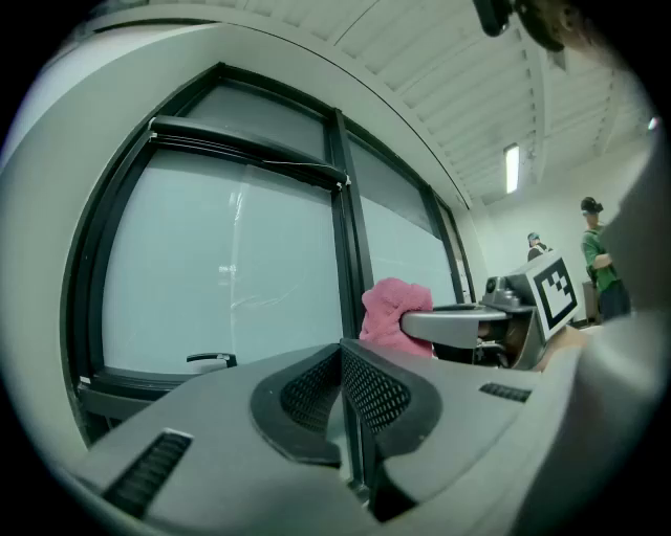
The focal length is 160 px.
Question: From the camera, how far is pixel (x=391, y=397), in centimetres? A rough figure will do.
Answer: 6

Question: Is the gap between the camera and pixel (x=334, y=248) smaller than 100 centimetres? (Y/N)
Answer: Y

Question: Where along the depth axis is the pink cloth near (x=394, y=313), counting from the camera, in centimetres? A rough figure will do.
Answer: 16

